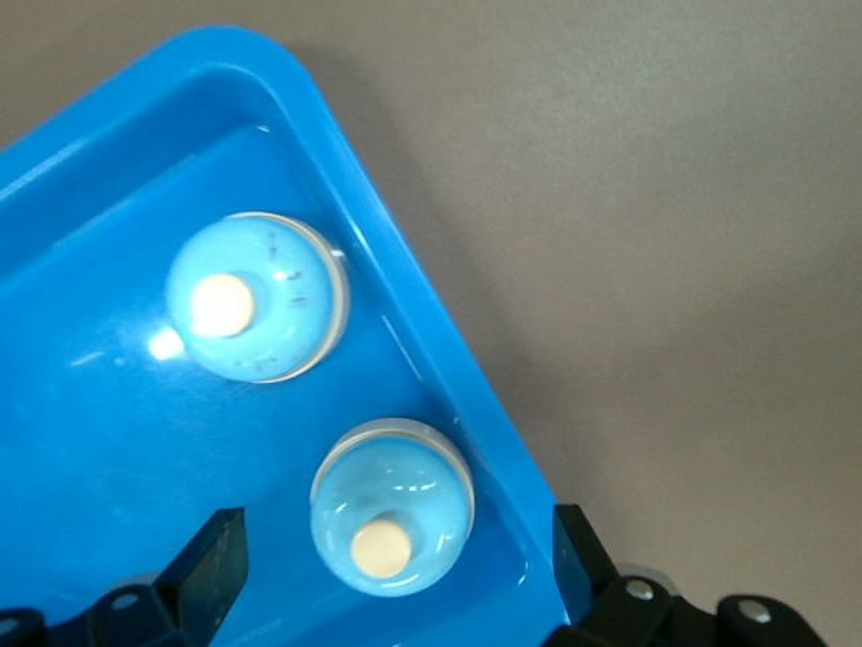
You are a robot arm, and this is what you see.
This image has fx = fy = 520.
The remaining forward travel before the fingers are even with the blue tray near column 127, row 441 is 2.1 inches.
The off-center distance of the blue tray from the gripper centerline is 4.6 inches left.
